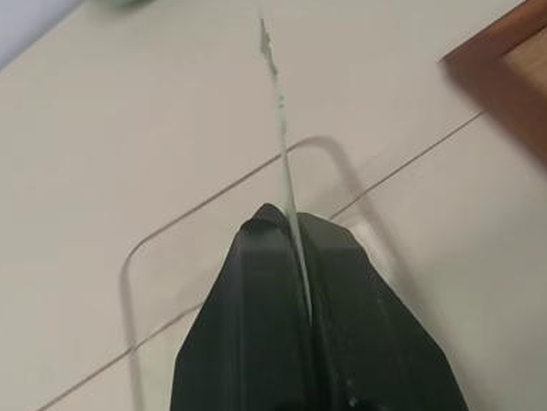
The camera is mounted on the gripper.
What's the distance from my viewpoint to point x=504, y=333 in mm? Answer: 194 millimetres
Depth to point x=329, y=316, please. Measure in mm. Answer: 70 millimetres
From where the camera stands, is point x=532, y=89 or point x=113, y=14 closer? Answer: Point x=532, y=89
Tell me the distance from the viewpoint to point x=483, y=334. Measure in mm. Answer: 198 millimetres
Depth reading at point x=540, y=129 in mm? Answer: 219 millimetres
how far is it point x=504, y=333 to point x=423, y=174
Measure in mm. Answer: 77 millimetres
